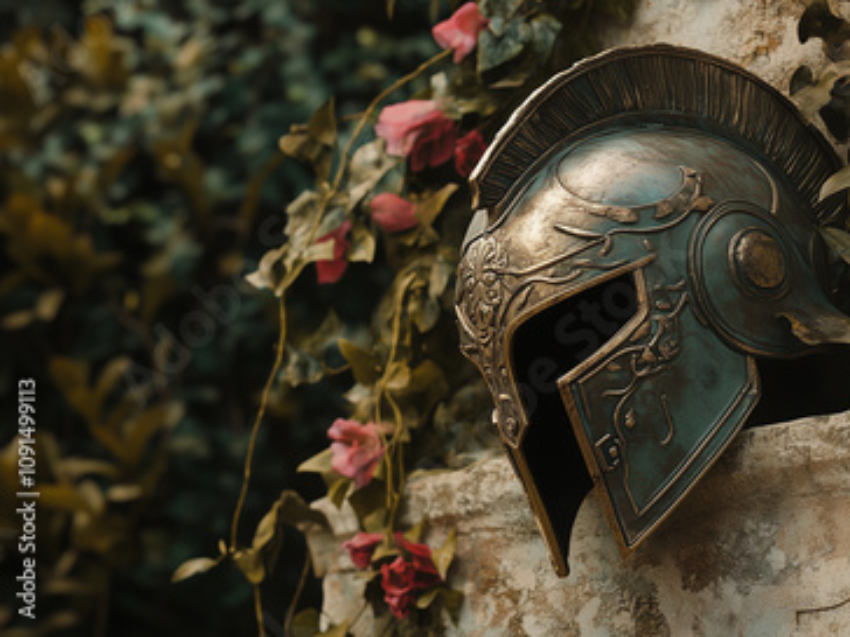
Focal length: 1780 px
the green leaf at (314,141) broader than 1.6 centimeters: yes
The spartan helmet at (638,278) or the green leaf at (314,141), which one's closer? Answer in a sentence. The spartan helmet is closer.
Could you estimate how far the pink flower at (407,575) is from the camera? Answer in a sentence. It's roughly 116 centimeters from the lens.
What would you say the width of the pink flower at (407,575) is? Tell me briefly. The pink flower at (407,575): about 5 centimeters.
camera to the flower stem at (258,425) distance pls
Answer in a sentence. The camera is 130 centimeters from the flower stem at (258,425).
